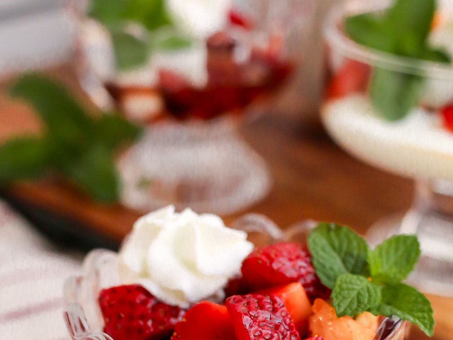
Give the depth of the fresh mint sprig at x=399, y=41 relative to the camera.
A. 516 mm
B. 924 mm
C. 1656 mm

A. 516 mm

Looking at this photo, is the whipped cream swirl at x=182, y=255 or the point at x=147, y=108 farther from where the picture was taken?
A. the whipped cream swirl at x=182, y=255
B. the point at x=147, y=108

B. the point at x=147, y=108

How much farther into the scene does the point at x=163, y=170 lie than the peach chunk at x=340, y=326?
A. 487 mm
B. 244 mm
C. 973 mm

B. 244 mm

Compute the depth of the point at x=160, y=26 in camera coordinates.
A. 565 mm
B. 287 mm

A. 565 mm

distance from camera to the point at x=401, y=252?
A. 408 mm
B. 666 mm
C. 1088 mm
D. 250 mm

A. 408 mm

Estimate the distance that separates the peach chunk at x=340, y=326 and the point at x=163, y=170.
A. 532 mm
B. 267 mm

B. 267 mm

